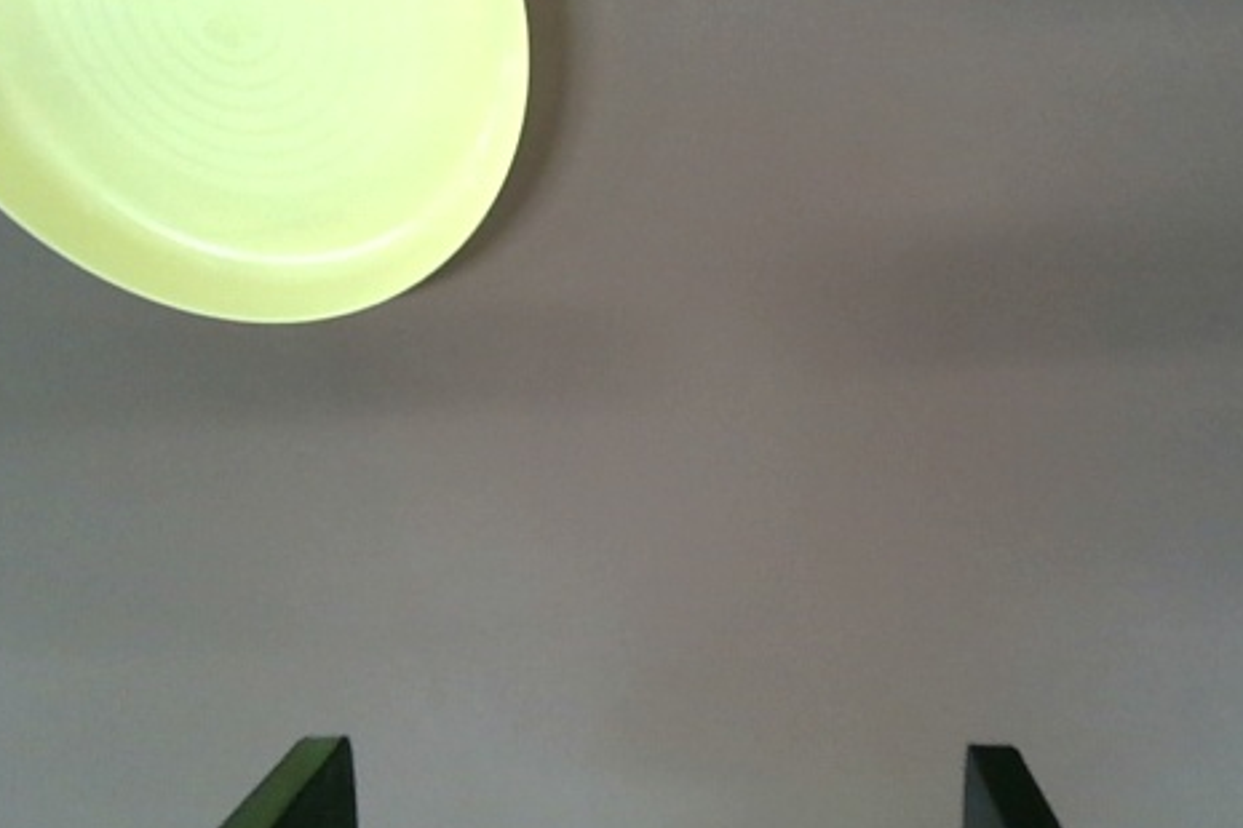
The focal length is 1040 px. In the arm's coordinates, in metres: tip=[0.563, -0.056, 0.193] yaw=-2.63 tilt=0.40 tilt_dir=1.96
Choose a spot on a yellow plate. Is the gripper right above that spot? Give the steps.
Yellow plate: at (201, 1)
Where the gripper would land: (727, 288)
Offset right in the picture ≈ -0.145 m
Offset up in the picture ≈ 0.088 m
Picture right, in the arm's axes = (cos(yaw), sin(yaw)) = (cos(-2.63), sin(-2.63)) = (-0.872, -0.490)
Picture up, in the arm's axes = (-sin(yaw), cos(yaw)) = (0.490, -0.872)
Move = offset right × picture right + offset up × picture up = -0.145 × (-0.872, -0.490) + 0.088 × (0.490, -0.872) = (0.170, -0.006) m
Goal = tip + move = (0.563, -0.056) + (0.170, -0.006) = (0.733, -0.062) m
Distance to move = √(0.170² + (-0.006)²) = 0.170 m
Lined up (within 0.02 m)? 0.170 ≥ 0.02, so no
